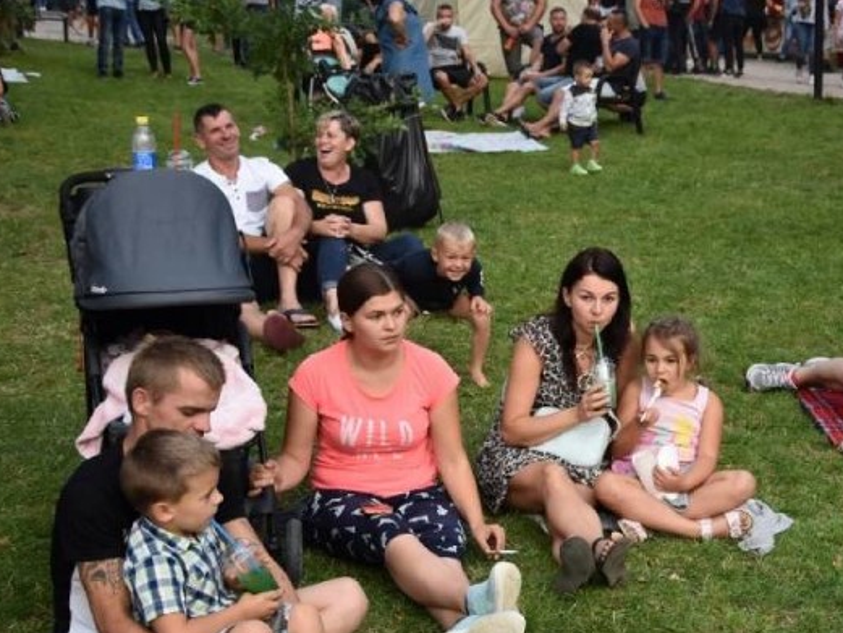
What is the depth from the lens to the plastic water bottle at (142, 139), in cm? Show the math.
Edges: (143, 115), (144, 169)
Real span parallel to the image plane ≈ 22.5 cm
Span in pixels = √((144 − 143)² + (169 − 115)²) = 54 px
Focal length ≈ 1310 px
Depth = focal length × real span ÷ span in pixels = 1310 × 22.5 ÷ 54 = 545.8 cm
